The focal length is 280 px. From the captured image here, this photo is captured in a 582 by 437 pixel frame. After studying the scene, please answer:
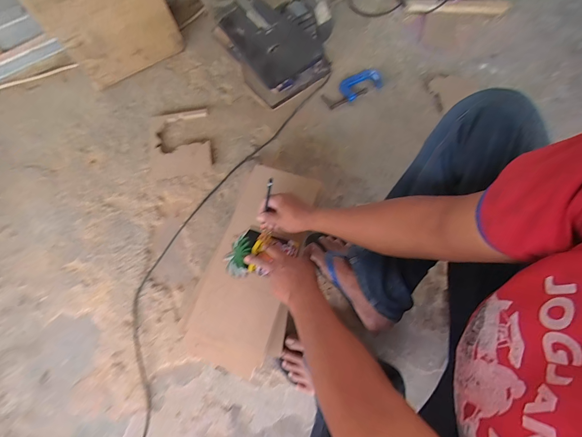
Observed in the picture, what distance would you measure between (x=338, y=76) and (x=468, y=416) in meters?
1.05

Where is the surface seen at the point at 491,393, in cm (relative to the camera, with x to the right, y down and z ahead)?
(18.0, 15.7, 25.5)

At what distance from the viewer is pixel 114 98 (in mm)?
925

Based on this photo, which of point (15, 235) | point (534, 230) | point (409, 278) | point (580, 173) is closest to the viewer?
point (580, 173)

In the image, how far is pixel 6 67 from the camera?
0.91 m

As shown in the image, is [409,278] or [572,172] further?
[409,278]

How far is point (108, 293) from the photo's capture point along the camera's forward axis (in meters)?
0.71

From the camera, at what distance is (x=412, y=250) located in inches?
17.53

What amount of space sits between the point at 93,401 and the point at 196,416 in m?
0.24

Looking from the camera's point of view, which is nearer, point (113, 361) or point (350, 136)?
point (113, 361)

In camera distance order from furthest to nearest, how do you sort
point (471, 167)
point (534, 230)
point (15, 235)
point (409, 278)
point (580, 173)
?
point (15, 235)
point (409, 278)
point (471, 167)
point (534, 230)
point (580, 173)

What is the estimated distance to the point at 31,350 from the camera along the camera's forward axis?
675 millimetres

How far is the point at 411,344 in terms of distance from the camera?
0.65m

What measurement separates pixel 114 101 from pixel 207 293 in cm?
73.0

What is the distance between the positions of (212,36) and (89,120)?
0.50 m

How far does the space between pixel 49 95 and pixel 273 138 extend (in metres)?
0.76

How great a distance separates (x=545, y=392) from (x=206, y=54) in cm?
118.7

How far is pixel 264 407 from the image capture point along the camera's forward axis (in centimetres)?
62.7

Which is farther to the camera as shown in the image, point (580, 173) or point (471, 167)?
point (471, 167)

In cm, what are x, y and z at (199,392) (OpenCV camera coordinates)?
(-20.6, 39.0, 63.7)

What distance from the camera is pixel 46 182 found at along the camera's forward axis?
827mm

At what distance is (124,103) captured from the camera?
918 millimetres

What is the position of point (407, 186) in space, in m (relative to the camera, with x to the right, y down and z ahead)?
(0.204, -0.056, 0.497)
